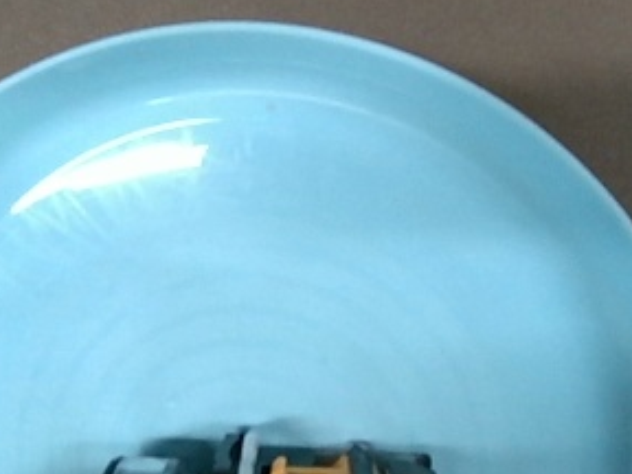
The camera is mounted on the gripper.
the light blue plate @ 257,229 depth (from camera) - 17cm
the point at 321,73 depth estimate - 16cm
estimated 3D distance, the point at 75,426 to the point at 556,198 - 11cm
